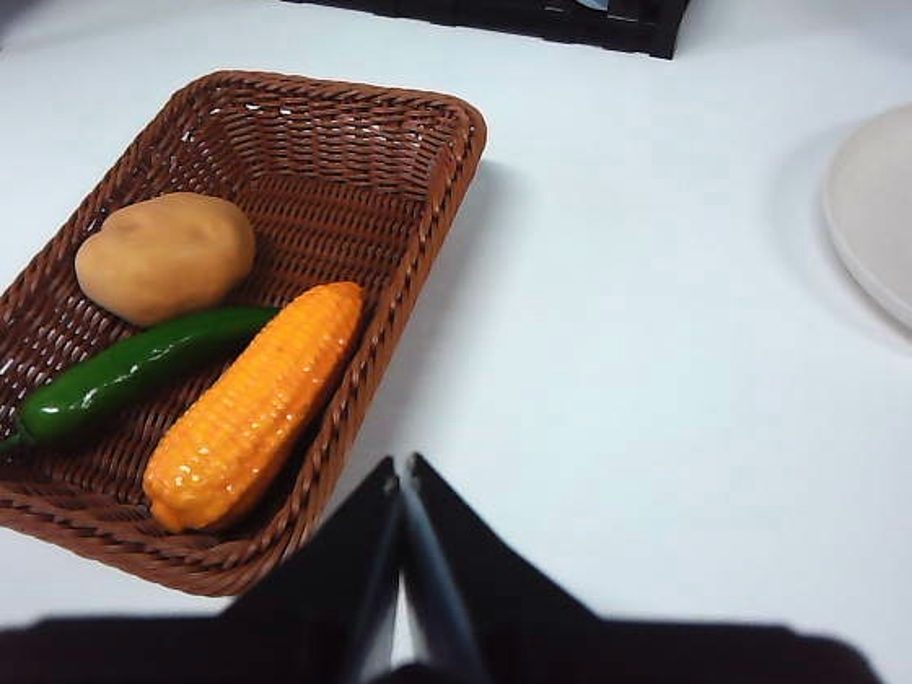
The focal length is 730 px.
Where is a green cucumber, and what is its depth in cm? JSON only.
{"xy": [132, 372], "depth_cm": 35.0}
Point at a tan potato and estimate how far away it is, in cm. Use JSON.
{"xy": [165, 256], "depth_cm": 35.8}
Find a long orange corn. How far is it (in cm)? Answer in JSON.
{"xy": [253, 409], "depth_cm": 31.3}
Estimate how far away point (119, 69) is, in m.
0.614
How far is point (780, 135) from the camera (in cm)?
48.1
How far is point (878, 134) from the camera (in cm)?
43.6
